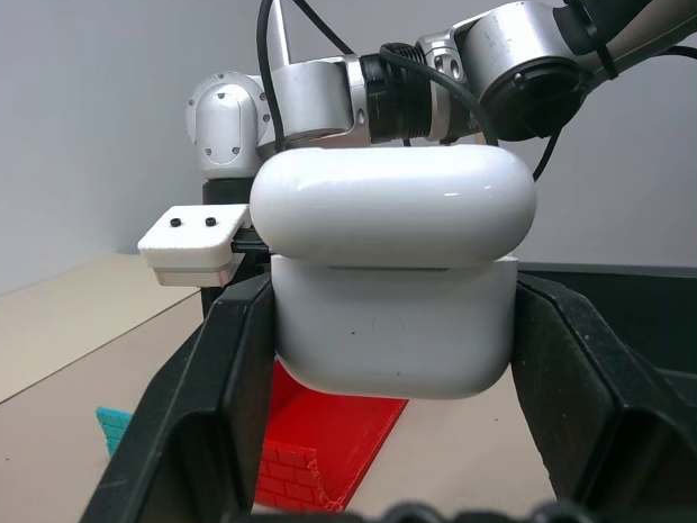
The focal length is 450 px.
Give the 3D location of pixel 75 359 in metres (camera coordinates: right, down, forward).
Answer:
(-0.264, 0.095, 0.420)

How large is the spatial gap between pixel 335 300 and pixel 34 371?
44.1 centimetres

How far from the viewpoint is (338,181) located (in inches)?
2.93

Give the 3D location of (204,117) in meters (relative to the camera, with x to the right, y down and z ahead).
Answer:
(-0.085, -0.085, 0.260)

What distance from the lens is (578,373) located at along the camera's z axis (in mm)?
64

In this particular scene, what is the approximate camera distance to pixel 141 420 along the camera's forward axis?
2.38 inches

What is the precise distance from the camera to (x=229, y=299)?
0.082 metres

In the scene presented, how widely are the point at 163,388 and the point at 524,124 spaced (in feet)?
0.874

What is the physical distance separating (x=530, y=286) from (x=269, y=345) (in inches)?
2.07

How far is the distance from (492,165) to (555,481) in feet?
0.170

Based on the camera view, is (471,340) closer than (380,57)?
Yes

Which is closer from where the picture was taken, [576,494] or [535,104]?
[576,494]

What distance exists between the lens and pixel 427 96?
0.873 feet

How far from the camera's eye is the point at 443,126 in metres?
0.279

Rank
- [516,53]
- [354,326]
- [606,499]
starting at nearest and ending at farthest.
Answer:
[606,499] < [354,326] < [516,53]

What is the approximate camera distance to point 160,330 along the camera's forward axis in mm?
475

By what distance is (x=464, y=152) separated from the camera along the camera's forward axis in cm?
7.5

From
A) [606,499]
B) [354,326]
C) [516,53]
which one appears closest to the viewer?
[606,499]

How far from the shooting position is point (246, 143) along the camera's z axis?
0.260 metres

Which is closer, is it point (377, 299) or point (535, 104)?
point (377, 299)

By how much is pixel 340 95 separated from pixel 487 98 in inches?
3.45

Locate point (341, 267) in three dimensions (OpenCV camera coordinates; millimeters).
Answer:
(-1, 1, 85)
